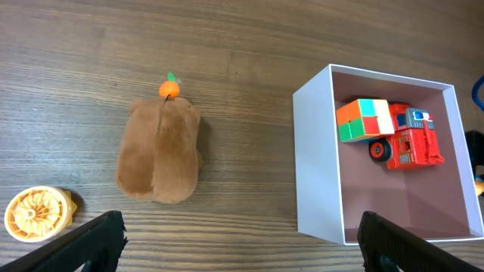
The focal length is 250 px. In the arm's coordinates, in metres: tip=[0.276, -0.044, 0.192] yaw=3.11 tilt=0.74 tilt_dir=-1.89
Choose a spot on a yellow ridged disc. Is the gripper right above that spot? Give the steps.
Yellow ridged disc: at (32, 213)
Spot straight below the gripper: (196, 206)
Gap right in the image ≈ -0.153 m
Gap up in the image ≈ -0.006 m
Image right, in the arm's axes = (cos(yaw), sin(yaw)) = (cos(3.11), sin(3.11)) = (-1.000, 0.032)
Image up, in the arm's axes = (-sin(yaw), cos(yaw)) = (-0.032, -1.000)
Move = gap right · image right + gap up · image up = -0.153 · (-1.000, 0.032) + (-0.006) · (-0.032, -1.000) = (0.153, 0.001) m
Target = tip + move = (0.276, -0.044) + (0.153, 0.001) = (0.429, -0.043) m
Length of the move = √(0.153² + 0.001²) = 0.153 m
Lined up (within 0.02 m)? 0.153 ≥ 0.02, so no
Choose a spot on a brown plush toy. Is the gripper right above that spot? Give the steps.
Brown plush toy: at (158, 151)
Spot straight below the gripper: (196, 206)
Gap right in the image ≈ -0.042 m
Gap up in the image ≈ 0.048 m
Image right, in the arm's axes = (cos(yaw), sin(yaw)) = (cos(3.11), sin(3.11)) = (-1.000, 0.032)
Image up, in the arm's axes = (-sin(yaw), cos(yaw)) = (-0.032, -1.000)
Move = gap right · image right + gap up · image up = -0.042 · (-1.000, 0.032) + 0.048 · (-0.032, -1.000) = (0.040, -0.049) m
Target = tip + move = (0.276, -0.044) + (0.040, -0.049) = (0.316, -0.093) m
Length of the move = √(0.040² + (-0.049)²) = 0.063 m
Lined up (within 0.02 m)? 0.063 ≥ 0.02, so no
